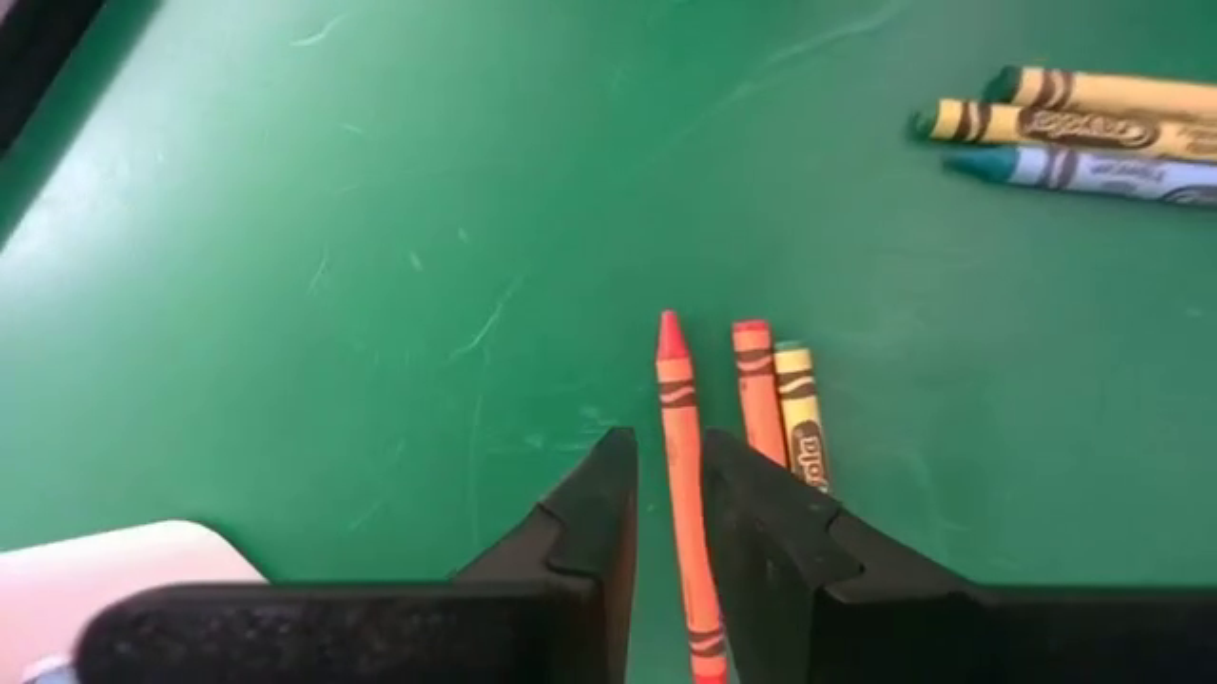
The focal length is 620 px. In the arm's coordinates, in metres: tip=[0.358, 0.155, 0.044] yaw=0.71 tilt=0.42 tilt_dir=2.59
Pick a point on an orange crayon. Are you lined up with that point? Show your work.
Orange crayon: pixel (674, 363)
Spot straight below the gripper: (679, 435)
Error right in the picture ≈ -0.001 m
Error up in the picture ≈ 0.018 m
Picture right, in the arm's axes = (cos(yaw), sin(yaw)) = (cos(0.71), sin(0.71)) = (0.758, 0.652)
Picture up, in the arm's axes = (-sin(yaw), cos(yaw)) = (-0.652, 0.758)
Move = error right · picture right + error up · picture up = -0.001 · (0.758, 0.652) + 0.018 · (-0.652, 0.758) = (-0.012, 0.013) m
Goal = tip + move = (0.358, 0.155) + (-0.012, 0.013) = (0.346, 0.168) m
Length of the move = √((-0.012)² + 0.013²) = 0.018 m
Lined up (within 0.02 m)? 0.018 < 0.02, so yes
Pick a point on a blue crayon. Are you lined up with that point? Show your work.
Blue crayon: pixel (1041, 168)
Spot straight below the gripper: (679, 435)
Error right in the picture ≈ 0.082 m
Error up in the picture ≈ 0.060 m
Picture right, in the arm's axes = (cos(yaw), sin(yaw)) = (cos(0.71), sin(0.71)) = (0.758, 0.652)
Picture up, in the arm's axes = (-sin(yaw), cos(yaw)) = (-0.652, 0.758)
Move = error right · picture right + error up · picture up = 0.082 · (0.758, 0.652) + 0.060 · (-0.652, 0.758) = (0.023, 0.099) m
Goal = tip + move = (0.358, 0.155) + (0.023, 0.099) = (0.381, 0.254) m
Length of the move = √(0.023² + 0.099²) = 0.102 m
Lined up (within 0.02 m)? 0.102 ≥ 0.02, so no
